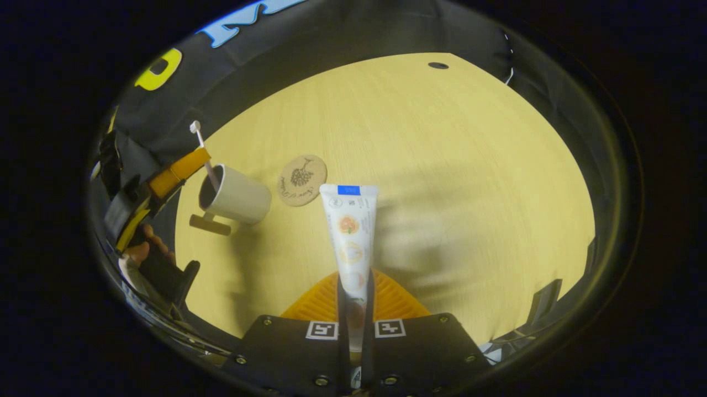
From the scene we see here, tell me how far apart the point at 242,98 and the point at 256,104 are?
72 mm

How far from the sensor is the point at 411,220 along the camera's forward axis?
0.672ft

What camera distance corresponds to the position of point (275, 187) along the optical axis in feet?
0.940

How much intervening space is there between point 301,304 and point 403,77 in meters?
0.472

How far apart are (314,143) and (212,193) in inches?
7.93

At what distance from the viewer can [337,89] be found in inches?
13.57

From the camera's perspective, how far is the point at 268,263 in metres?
0.242

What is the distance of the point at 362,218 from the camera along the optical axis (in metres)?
0.128

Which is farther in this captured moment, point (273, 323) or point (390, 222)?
point (390, 222)

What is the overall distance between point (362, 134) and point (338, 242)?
218 millimetres

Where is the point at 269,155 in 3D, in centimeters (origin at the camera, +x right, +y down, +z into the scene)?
(-17.3, -11.2, 32.4)

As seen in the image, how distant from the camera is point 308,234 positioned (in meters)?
0.239

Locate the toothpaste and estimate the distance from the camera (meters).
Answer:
[351,231], 0.124 meters

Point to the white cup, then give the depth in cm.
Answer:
(239,197), 21.7 cm

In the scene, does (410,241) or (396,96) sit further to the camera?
(396,96)

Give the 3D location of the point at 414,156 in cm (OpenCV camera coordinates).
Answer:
(8.4, -7.4, 23.0)

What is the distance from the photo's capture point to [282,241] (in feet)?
0.810

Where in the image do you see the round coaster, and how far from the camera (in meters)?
(301,179), 0.269 meters

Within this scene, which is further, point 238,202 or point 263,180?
point 263,180

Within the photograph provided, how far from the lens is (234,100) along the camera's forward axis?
0.441 m
